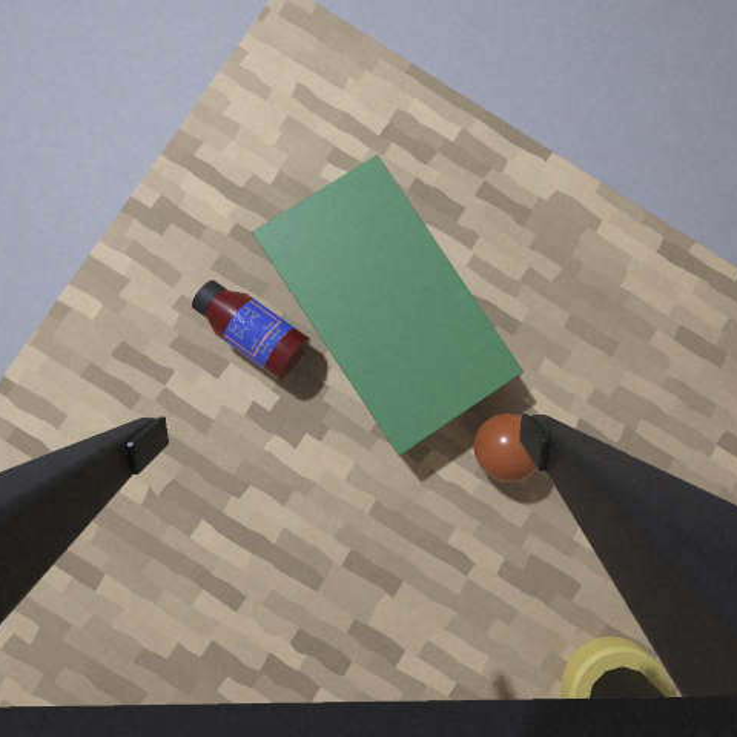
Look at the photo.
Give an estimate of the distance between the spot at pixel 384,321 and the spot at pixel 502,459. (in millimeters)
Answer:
Approximately 145 mm.
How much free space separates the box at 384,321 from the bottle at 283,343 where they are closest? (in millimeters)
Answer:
Approximately 8 mm.
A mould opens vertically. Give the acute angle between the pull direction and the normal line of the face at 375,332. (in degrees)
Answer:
Approximately 0 deg.
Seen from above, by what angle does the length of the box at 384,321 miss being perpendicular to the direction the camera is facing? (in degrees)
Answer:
Approximately 57 deg.
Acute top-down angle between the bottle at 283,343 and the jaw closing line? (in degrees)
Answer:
Approximately 36 deg.
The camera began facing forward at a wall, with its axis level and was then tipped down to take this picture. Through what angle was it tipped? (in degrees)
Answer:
Approximately 86 deg.
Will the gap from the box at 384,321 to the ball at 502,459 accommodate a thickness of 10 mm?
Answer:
Yes.
